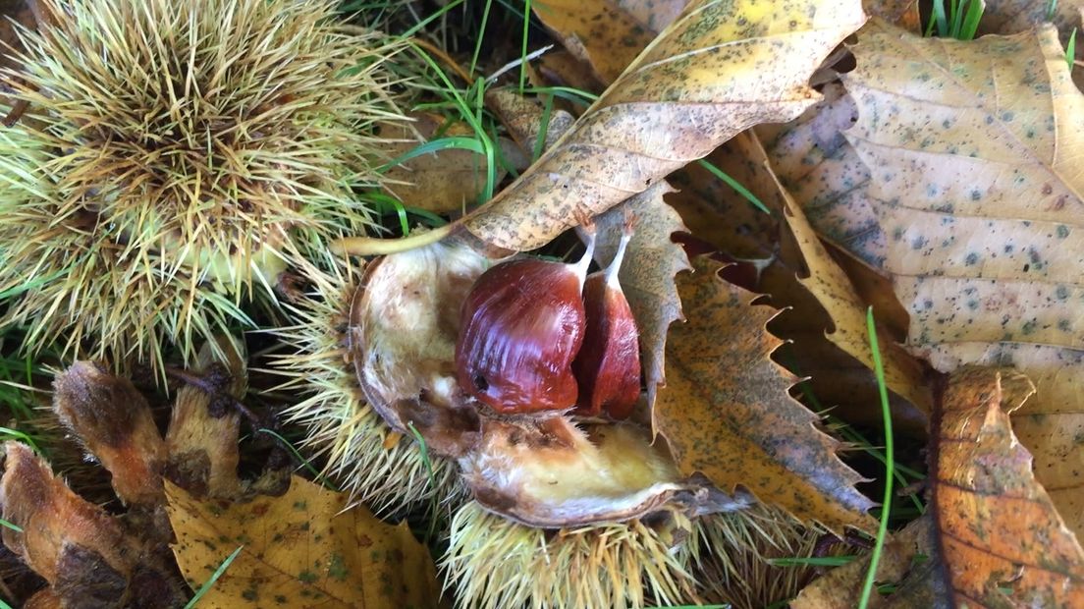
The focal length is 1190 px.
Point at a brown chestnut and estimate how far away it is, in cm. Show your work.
Pixel: (607, 346)
Edge pixels: (607, 413), (626, 220)
Span in the image = sqrt((626 - 607)^2 + (413 - 220)^2) = 194 px
True span: about 3.7 cm
Distance from the camera = focal length * true span / span in the image = 1190 * 3.7 / 194 = 22.7 cm
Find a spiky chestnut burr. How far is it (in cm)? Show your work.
Pixel: (345, 402)
Edge pixels: (299, 268), (402, 513)
Span in the image = sqrt((402 - 299)^2 + (513 - 268)^2) = 266 px
True span: about 5.4 cm
Distance from the camera = focal length * true span / span in the image = 1190 * 5.4 / 266 = 24.2 cm
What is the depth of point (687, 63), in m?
0.218
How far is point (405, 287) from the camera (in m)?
0.244
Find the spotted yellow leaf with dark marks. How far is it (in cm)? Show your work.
Pixel: (748, 409)
Edge pixels: (678, 276), (837, 530)
Span in the image = sqrt((837 - 678)^2 + (530 - 276)^2) = 300 px
True span: about 5.8 cm
Distance from the camera = focal length * true span / span in the image = 1190 * 5.8 / 300 = 23.0 cm
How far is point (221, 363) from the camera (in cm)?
26.0
